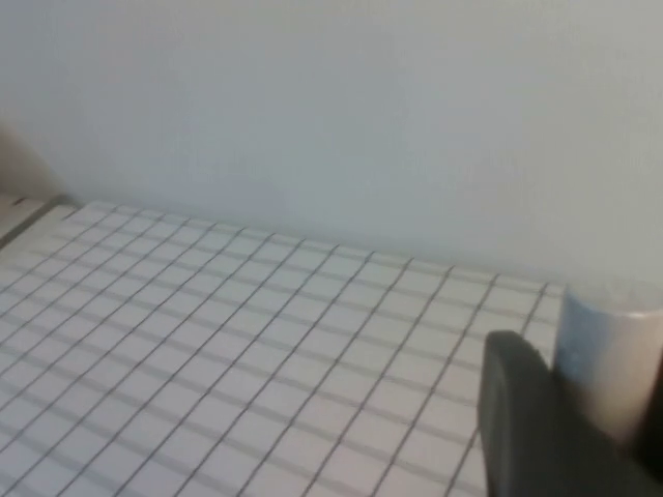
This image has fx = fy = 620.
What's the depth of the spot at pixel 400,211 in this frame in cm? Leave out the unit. 68.3
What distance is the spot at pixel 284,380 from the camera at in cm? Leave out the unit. 59.3
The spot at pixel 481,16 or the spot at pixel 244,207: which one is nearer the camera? spot at pixel 481,16
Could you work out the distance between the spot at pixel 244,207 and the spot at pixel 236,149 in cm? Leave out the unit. 9.3
